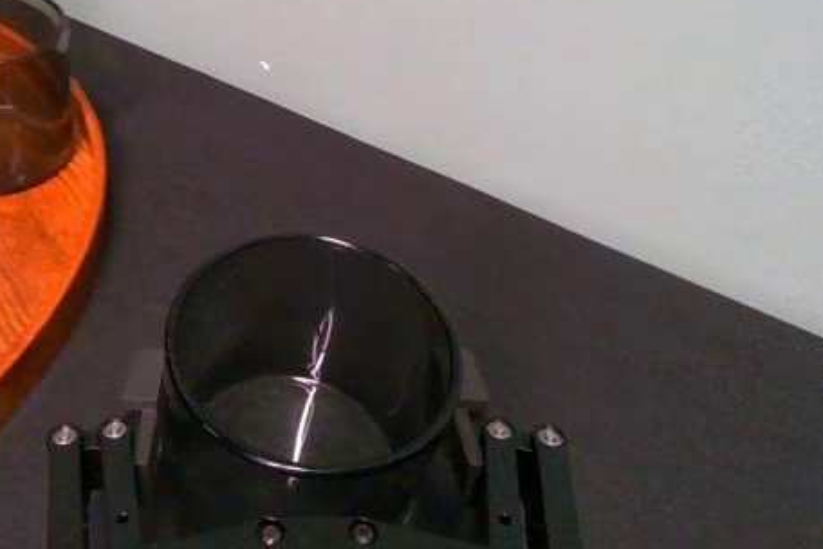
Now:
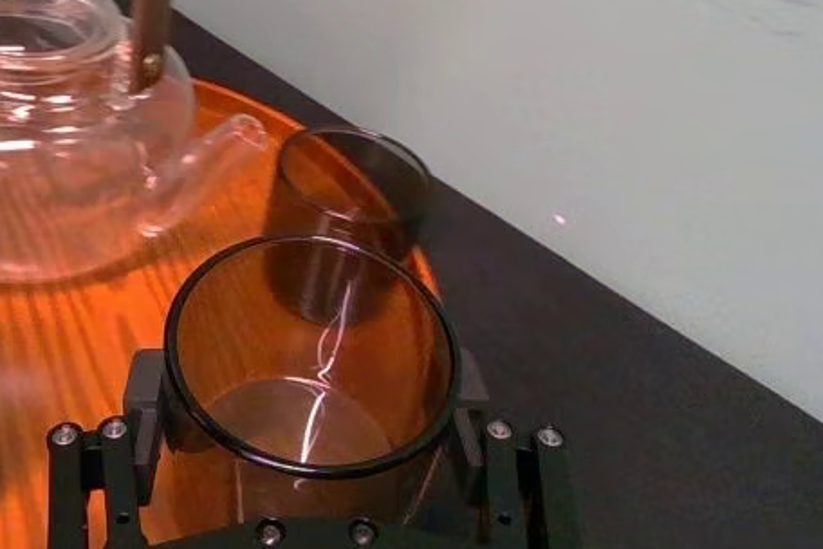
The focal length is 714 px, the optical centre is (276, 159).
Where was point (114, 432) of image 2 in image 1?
on the gripper
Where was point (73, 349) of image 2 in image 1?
out of view
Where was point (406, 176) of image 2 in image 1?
[44, 24]
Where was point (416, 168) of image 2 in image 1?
[44, 11]
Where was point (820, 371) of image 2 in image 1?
[497, 154]
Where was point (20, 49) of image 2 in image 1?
out of view
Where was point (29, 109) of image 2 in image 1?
out of view
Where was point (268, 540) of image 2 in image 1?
on the gripper
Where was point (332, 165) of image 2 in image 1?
out of view
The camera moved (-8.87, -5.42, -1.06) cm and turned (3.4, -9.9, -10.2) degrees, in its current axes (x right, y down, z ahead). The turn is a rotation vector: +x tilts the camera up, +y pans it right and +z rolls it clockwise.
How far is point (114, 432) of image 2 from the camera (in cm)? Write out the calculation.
In image 1: it moves with the camera, so can't triangulate
Depth by eye ≈ 15.1 cm
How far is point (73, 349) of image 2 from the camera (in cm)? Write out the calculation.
In image 1: out of view, so can't triangulate
Depth by eye ≈ 26.9 cm
